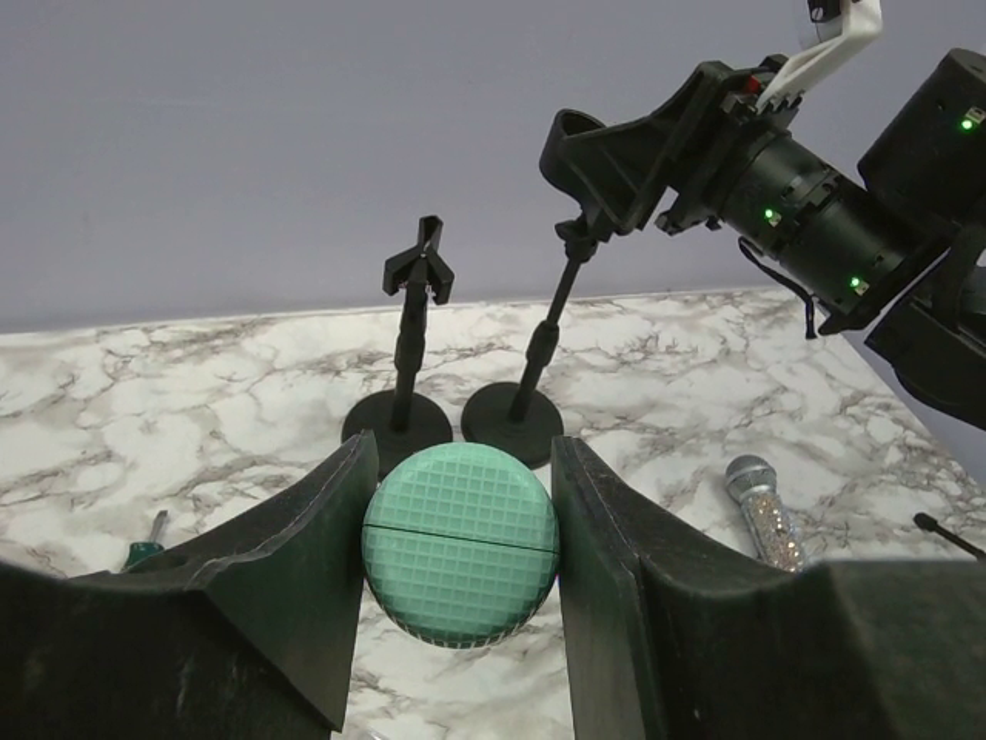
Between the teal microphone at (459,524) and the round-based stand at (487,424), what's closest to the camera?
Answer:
The teal microphone.
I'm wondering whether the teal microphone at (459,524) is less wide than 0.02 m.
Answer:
No.
